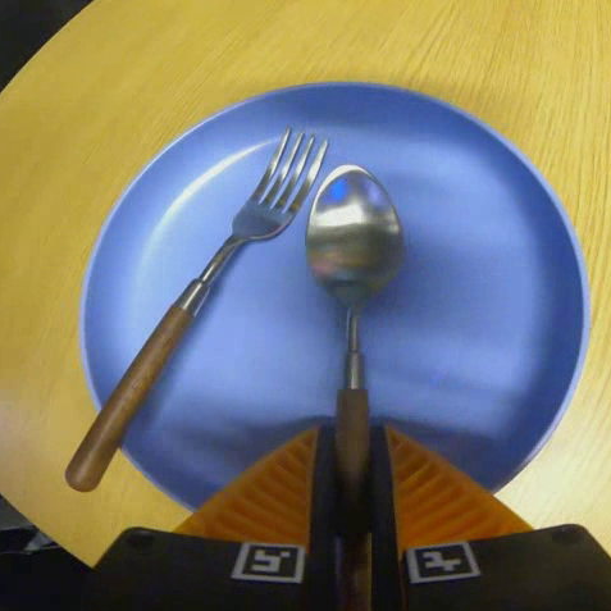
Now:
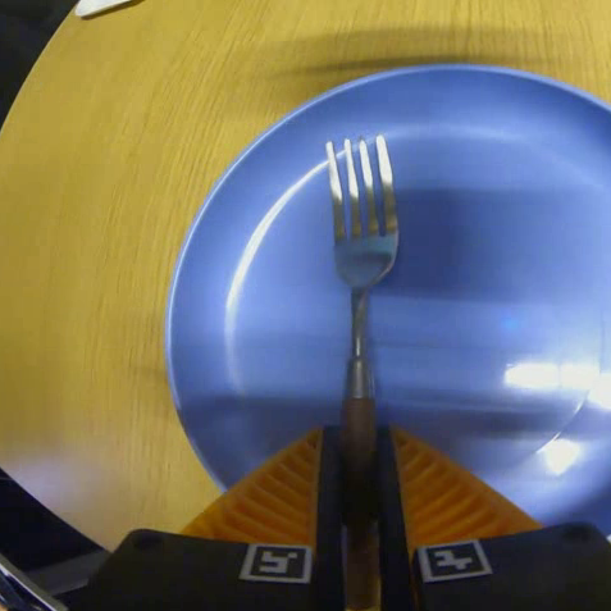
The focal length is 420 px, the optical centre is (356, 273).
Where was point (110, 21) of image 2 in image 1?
[143, 1]
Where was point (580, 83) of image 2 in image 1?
[501, 123]
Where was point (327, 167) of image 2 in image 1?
[259, 153]
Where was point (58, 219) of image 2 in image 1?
[37, 160]
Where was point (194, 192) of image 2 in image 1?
[152, 157]
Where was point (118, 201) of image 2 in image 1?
[90, 154]
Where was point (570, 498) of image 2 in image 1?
hidden
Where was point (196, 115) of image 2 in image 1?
[178, 97]
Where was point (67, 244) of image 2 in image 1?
[37, 181]
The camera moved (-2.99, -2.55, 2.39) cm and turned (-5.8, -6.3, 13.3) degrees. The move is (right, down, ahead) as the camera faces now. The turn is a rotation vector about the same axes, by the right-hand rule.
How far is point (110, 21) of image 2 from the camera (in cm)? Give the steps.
Same point in image 1: (143, 1)
Lens distortion: too large to triangulate
Depth ≈ 27.5 cm
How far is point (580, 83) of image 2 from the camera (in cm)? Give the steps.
Same point in image 1: (501, 123)
Lens distortion: too large to triangulate
Depth ≈ 14.6 cm
